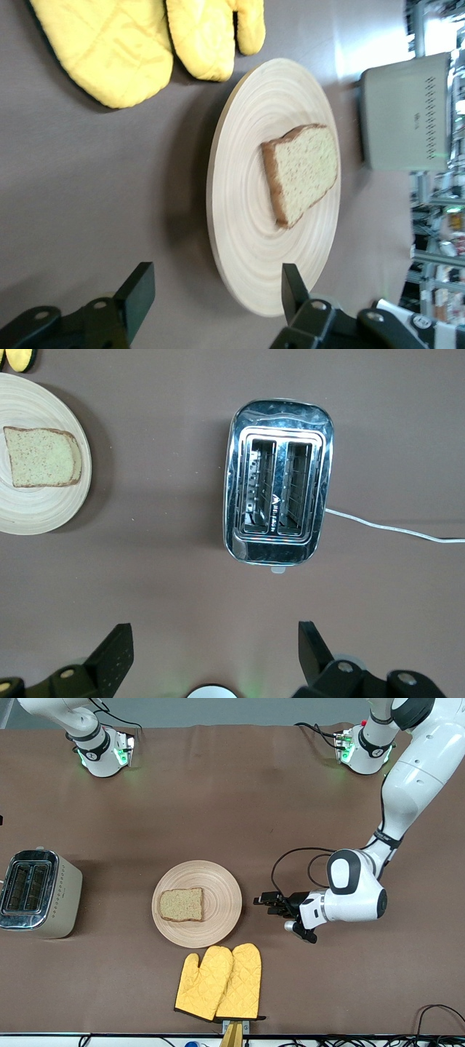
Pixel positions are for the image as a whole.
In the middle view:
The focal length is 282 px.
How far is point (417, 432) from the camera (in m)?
0.571
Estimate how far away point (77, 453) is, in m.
0.546
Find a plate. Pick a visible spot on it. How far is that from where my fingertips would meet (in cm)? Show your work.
Where the fingertips would meet: at (215, 627), depth ≈ 16.4 cm
Plate: at (37, 508), depth ≈ 58.0 cm
Forward = object depth − fingertip depth = 58.0 − 16.4 = 41.6 cm
Right of the fingertips ≈ -39.9 cm
Down from the fingertips ≈ -9.3 cm
Straight-line distance = √(forward² + right² + down²) = √(41.6² + (-39.9)² + (-9.3)²) = 58.4 cm
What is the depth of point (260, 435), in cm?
39.9
